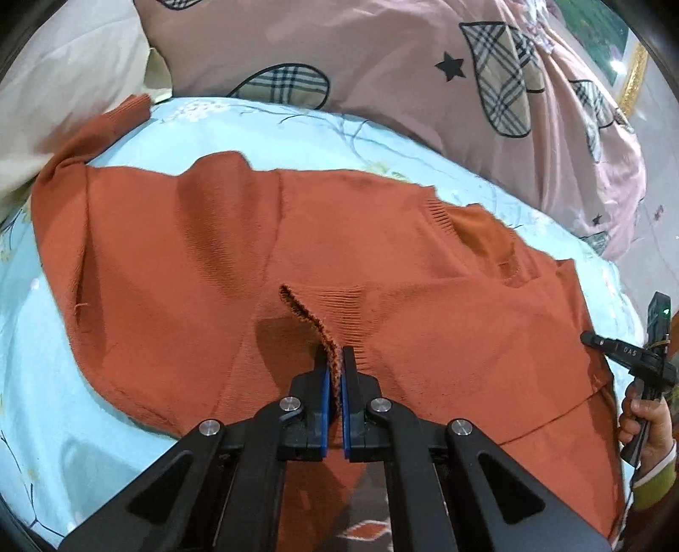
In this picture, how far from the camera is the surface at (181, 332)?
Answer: Around 0.127 m.
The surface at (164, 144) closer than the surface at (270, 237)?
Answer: No.
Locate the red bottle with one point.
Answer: Not in this picture.
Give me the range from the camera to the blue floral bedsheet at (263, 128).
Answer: Around 0.250 m.
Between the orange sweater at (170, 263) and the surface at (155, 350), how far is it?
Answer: Around 0.057 m.
